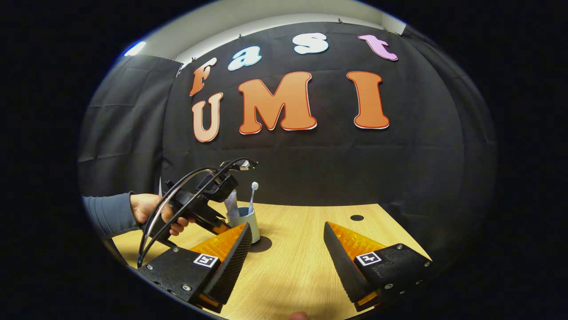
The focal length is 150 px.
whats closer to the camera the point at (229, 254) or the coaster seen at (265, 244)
The point at (229, 254)
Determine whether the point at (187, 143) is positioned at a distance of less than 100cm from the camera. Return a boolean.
True
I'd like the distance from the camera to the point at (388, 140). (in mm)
446mm
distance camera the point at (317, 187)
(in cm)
56.5cm
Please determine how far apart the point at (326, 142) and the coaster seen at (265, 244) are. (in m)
0.448m
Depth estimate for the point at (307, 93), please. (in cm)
51.2cm
